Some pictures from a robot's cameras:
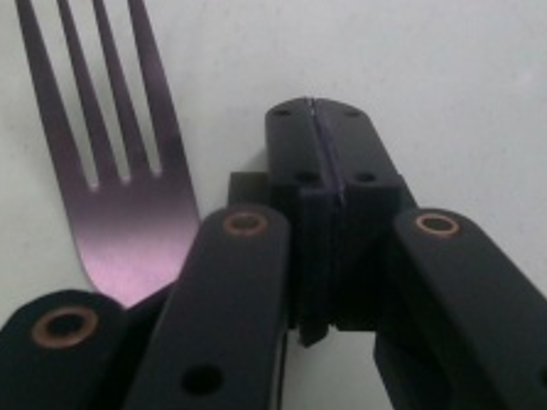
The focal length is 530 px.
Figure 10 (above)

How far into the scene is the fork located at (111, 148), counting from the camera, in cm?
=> 10.1
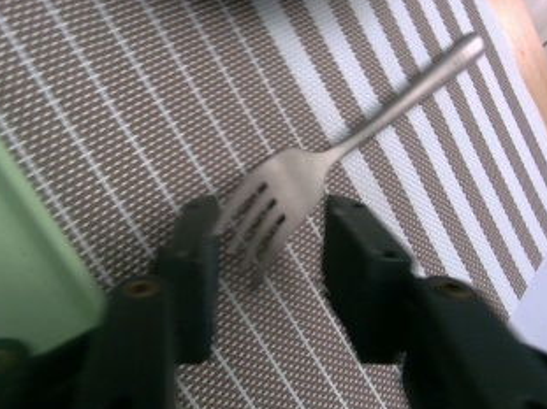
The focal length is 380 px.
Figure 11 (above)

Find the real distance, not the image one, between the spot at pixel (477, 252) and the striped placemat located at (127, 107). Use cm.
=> 15.9
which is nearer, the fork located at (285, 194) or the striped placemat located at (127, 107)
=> striped placemat
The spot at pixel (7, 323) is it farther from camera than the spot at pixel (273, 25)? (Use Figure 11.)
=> No
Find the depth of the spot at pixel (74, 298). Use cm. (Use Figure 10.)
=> 6.8
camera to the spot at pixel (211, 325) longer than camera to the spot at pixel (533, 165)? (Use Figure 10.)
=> No
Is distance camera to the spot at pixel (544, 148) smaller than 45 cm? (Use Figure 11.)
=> Yes
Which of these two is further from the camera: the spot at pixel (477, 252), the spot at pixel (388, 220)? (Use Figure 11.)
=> spot at pixel (477, 252)
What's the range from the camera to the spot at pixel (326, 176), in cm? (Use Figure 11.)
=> 13.2
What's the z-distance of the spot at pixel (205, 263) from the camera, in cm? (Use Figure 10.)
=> 7.1
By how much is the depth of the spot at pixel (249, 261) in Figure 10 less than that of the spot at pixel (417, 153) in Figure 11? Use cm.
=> 9.0
